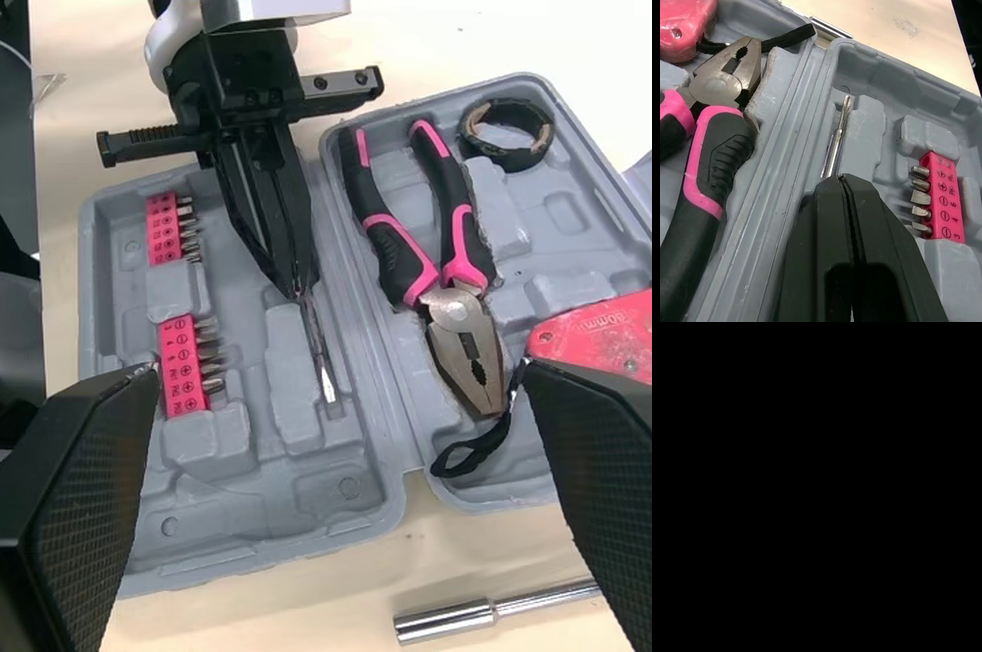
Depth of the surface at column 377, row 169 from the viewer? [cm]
27.0 cm
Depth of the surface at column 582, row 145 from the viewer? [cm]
25.1 cm
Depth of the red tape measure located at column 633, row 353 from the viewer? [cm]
19.8 cm
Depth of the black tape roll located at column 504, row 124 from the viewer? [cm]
27.7 cm
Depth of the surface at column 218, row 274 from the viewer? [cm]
24.9 cm
